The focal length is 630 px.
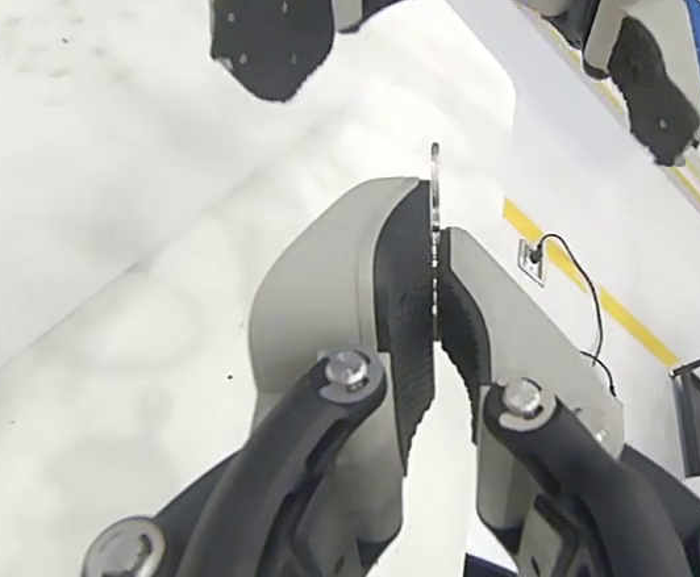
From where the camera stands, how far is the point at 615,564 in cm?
6.4

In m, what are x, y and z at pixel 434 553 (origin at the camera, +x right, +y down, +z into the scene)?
(0.042, 0.130, 0.313)

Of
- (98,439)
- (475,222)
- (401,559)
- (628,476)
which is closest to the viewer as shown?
(628,476)

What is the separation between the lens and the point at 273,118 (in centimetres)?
35.6

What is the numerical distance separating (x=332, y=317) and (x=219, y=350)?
0.193 meters

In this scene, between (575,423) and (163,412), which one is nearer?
(575,423)

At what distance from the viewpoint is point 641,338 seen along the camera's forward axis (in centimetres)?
218.1

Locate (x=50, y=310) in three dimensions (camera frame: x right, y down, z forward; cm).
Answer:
(-10.6, 0.8, 24.0)

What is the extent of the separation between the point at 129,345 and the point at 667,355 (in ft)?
7.875

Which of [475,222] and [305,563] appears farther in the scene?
[475,222]

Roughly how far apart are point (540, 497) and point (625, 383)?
207.2cm

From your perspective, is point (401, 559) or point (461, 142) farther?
point (461, 142)

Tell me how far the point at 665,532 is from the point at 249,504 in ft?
0.155

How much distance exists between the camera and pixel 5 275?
23.5 cm

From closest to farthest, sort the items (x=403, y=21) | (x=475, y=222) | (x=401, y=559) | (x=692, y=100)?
(x=692, y=100)
(x=401, y=559)
(x=475, y=222)
(x=403, y=21)

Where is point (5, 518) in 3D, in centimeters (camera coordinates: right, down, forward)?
(-10.4, 6.9, 20.9)

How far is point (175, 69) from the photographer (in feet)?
1.057

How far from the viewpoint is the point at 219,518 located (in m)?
0.076

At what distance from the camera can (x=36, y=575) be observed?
0.208m

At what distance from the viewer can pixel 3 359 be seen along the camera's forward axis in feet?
0.737

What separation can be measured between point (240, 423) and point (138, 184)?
111 millimetres

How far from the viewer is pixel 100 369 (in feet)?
0.802

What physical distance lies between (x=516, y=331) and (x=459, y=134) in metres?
0.428
